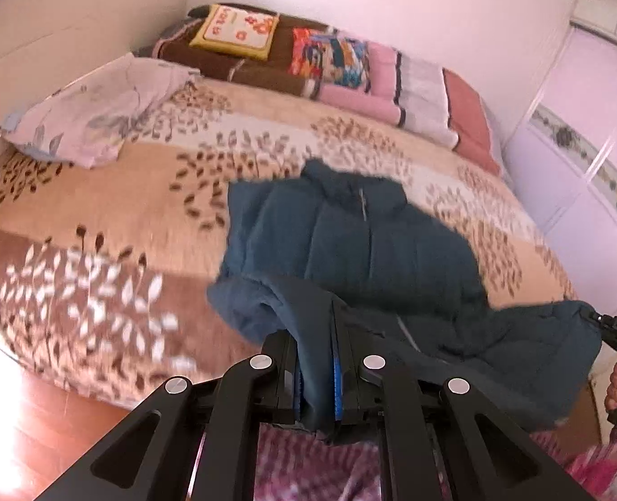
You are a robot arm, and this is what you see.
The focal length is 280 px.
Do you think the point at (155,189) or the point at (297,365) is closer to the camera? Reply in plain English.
Should be the point at (297,365).

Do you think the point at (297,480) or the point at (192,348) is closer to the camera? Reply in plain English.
Should be the point at (297,480).

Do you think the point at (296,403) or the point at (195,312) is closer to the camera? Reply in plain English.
Should be the point at (296,403).

